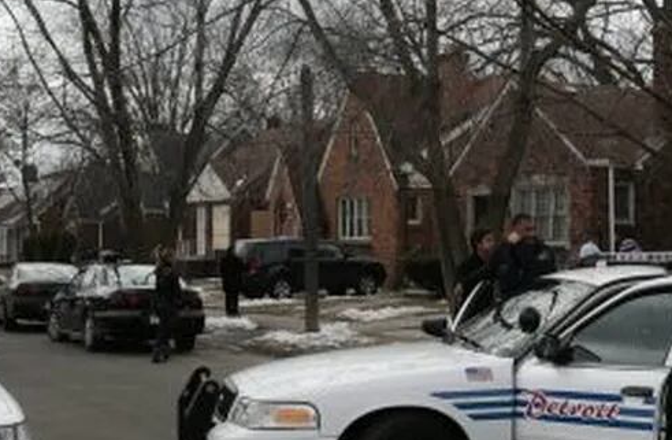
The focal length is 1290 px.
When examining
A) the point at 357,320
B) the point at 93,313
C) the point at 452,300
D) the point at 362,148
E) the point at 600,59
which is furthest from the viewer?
the point at 362,148

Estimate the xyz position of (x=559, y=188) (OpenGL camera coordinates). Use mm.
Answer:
(6959, 982, -40515)

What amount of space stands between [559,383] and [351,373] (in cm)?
118

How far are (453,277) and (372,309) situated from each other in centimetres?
1273

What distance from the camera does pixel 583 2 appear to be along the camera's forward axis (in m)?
13.6

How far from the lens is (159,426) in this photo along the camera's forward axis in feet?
38.5

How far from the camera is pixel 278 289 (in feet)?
121

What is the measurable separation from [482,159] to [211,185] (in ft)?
80.6

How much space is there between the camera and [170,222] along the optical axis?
88.9 feet

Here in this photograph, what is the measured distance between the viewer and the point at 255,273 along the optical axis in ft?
120

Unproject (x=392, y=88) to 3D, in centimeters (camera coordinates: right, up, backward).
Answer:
(98, 230, -2256)

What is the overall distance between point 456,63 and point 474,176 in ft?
75.0

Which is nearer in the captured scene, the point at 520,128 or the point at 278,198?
the point at 520,128

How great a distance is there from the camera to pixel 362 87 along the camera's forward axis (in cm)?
1955

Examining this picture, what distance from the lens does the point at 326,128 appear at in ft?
162

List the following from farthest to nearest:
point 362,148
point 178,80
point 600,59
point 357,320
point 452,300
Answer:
1. point 362,148
2. point 178,80
3. point 357,320
4. point 452,300
5. point 600,59

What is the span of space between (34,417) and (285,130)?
1565 inches

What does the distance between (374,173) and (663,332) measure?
1588 inches

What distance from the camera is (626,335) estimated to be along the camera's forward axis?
762 centimetres

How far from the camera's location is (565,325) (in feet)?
25.0

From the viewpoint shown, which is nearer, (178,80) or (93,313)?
(93,313)

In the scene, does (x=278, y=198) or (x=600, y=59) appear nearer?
(x=600, y=59)

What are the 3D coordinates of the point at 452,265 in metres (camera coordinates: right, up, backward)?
(1.51, -0.59, -16.76)
